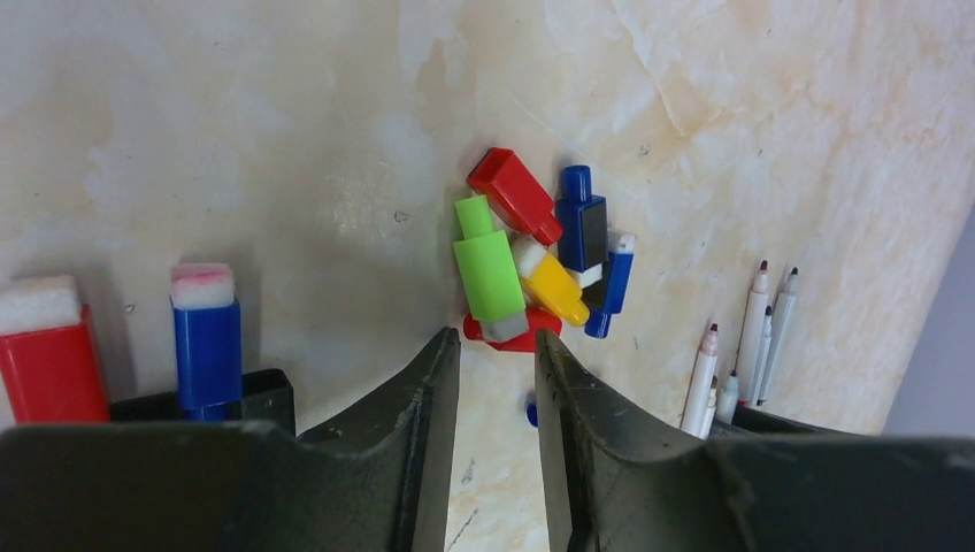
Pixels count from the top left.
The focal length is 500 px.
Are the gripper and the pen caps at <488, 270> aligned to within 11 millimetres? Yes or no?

no

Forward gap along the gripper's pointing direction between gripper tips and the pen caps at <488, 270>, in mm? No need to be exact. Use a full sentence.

To be level with the pen caps at <488, 270>, the gripper must still advance 9 millimetres.

